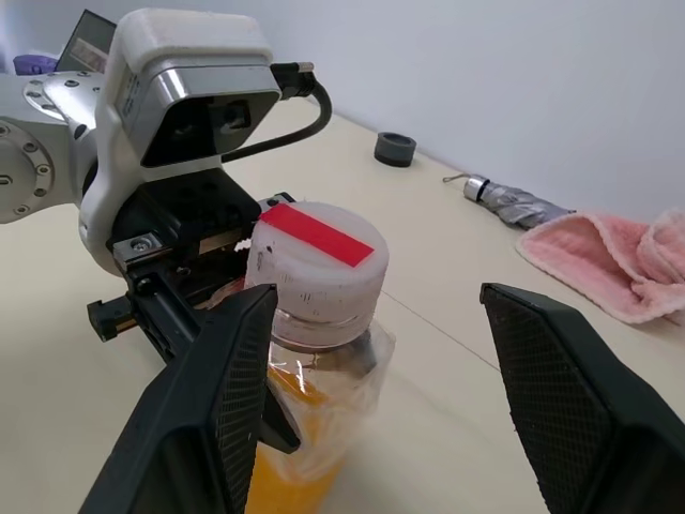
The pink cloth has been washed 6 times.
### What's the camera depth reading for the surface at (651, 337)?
It's about 0.424 meters away.

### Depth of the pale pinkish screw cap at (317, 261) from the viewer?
The camera is 0.127 meters from the pale pinkish screw cap at (317, 261).

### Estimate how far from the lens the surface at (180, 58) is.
Estimated at 0.122 meters.

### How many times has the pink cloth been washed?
The pink cloth has been washed 6 times.

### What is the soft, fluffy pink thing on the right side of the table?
A pink cloth or towel

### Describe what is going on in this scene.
A white robot arm with a black gripper is at a bottle with orange contents on a pale table. The black jaws of another gripper reach in from the bottom of the view. A roll of dark tape, a folded umbrella and a pink cloth lie further back near the wall.

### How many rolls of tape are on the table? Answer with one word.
One

